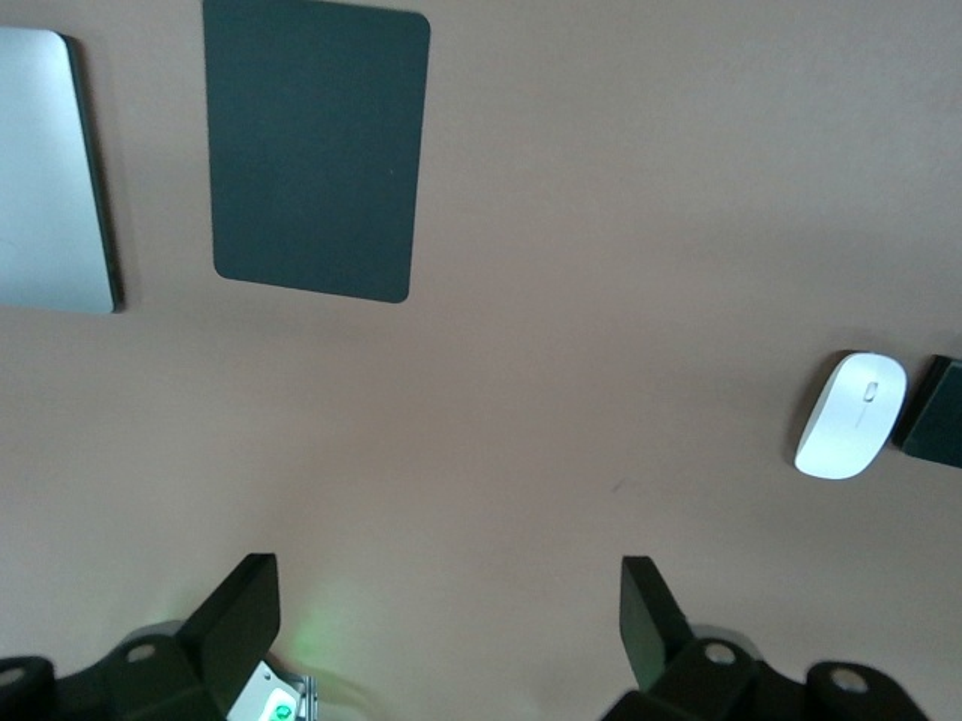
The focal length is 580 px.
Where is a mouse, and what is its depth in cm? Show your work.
Position in the image: (847, 431)
Endpoints: (822, 478), (883, 356)
Size in pixels = √((883 - 822)² + (478 - 356)²) = 136 px
True size ≈ 10.9 cm
Distance = focal length × true size / size in pixels = 580 × 10.9 / 136 = 46.5 cm
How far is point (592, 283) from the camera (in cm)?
45.6
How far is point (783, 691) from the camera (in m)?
0.102
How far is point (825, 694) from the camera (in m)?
0.093
